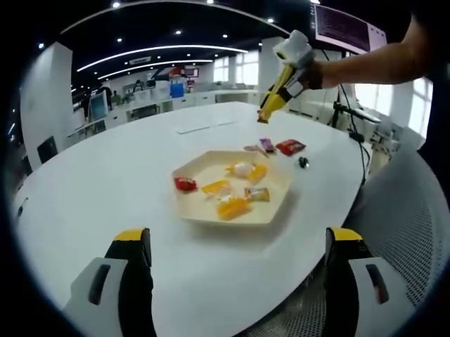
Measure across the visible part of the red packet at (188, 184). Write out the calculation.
Physical span ≈ 4.1 cm
Opposite edges: (175, 184), (197, 184)
Apparent span = 197 - 175 = 22 px
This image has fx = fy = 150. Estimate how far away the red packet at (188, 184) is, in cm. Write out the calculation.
Distance = focal length * physical span / apparent span = 150 * 4.1 / 22 = 28.0 cm
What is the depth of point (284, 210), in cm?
23.6
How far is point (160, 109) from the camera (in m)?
2.722
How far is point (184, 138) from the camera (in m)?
0.511
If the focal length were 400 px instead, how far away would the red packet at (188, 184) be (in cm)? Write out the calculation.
Distance = focal length * physical span / apparent span = 400 * 4.1 / 22 = 74.5 cm
